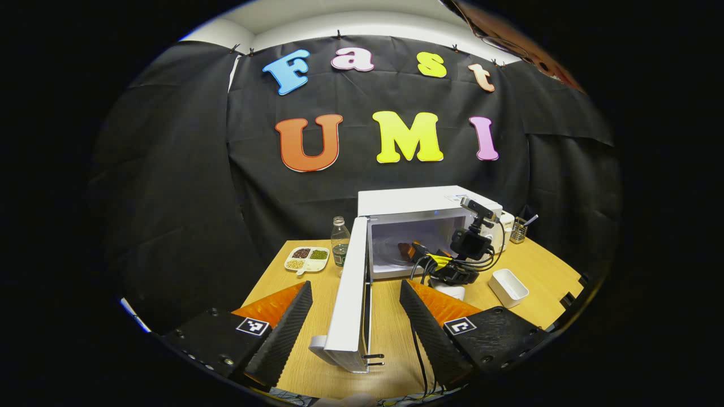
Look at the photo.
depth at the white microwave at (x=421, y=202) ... 484 mm.
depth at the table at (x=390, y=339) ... 287 mm.
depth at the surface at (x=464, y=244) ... 314 mm.
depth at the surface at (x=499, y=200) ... 885 mm.
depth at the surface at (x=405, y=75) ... 711 mm.
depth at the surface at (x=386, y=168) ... 837 mm.
